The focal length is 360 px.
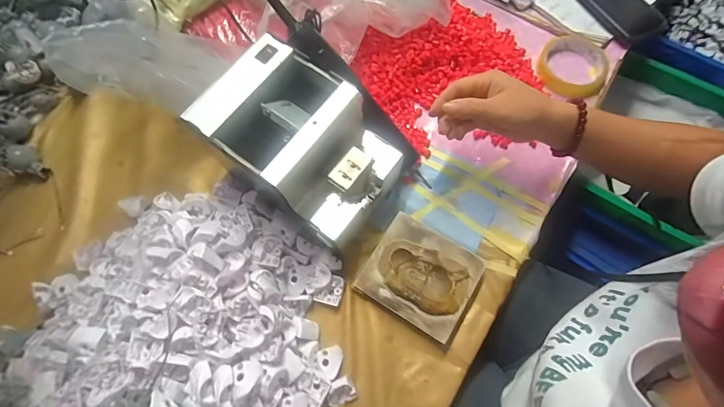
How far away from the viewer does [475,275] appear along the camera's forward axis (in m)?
0.40

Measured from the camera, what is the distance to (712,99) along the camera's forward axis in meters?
0.87

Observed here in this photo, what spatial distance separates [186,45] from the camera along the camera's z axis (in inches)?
16.11

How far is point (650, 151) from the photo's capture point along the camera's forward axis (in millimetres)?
363

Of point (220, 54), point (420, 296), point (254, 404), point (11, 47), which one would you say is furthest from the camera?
point (11, 47)

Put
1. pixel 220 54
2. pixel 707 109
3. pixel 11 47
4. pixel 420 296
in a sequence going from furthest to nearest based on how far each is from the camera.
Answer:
pixel 707 109
pixel 11 47
pixel 220 54
pixel 420 296

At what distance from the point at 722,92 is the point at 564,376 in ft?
3.46

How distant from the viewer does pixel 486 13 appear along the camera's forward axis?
1.809ft

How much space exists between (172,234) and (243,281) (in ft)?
0.31

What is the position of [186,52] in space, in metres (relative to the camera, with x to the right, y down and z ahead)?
(-0.200, -0.172, 0.405)

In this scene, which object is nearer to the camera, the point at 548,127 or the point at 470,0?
the point at 548,127

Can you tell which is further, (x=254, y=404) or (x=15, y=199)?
(x=15, y=199)

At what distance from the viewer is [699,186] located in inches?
12.27

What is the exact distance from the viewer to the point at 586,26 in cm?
54.7

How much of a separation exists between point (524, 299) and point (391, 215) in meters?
0.21

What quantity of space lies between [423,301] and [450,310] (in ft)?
0.10

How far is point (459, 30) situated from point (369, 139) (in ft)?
0.79

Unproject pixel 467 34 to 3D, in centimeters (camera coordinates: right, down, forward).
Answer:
(15.0, -24.1, 50.9)

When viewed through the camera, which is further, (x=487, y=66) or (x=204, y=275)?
(x=487, y=66)

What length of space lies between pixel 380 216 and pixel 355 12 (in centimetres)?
26.4

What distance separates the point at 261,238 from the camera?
39.3 cm

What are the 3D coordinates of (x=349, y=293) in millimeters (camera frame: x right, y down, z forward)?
(-15, 104, 414)

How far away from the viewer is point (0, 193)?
0.47m
